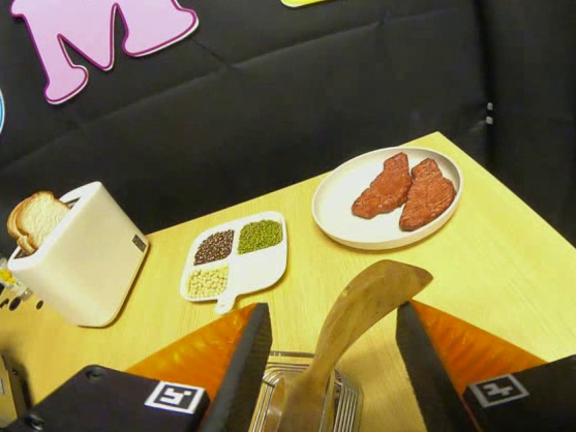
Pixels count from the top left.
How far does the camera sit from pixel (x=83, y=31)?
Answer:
The distance between the lens and pixel (x=83, y=31) is 0.450 metres.
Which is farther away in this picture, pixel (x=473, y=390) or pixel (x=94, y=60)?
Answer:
Between pixel (x=94, y=60) and pixel (x=473, y=390), the one that lies farther from the camera is pixel (x=94, y=60).
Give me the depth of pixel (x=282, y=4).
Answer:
From the lens, pixel (x=282, y=4) is about 0.485 metres away.
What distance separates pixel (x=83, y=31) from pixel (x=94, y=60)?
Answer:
A straight line from pixel (x=83, y=31) to pixel (x=94, y=60) would be 0.074 metres long.
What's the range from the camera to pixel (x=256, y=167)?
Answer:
The range from the camera to pixel (x=256, y=167) is 0.686 metres.
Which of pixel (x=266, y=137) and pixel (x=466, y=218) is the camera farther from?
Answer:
Depth comparison of pixel (x=266, y=137) and pixel (x=466, y=218): the farther is pixel (x=266, y=137).
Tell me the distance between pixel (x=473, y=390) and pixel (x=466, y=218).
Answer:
The distance separating pixel (x=473, y=390) and pixel (x=466, y=218) is roughly 0.312 metres.
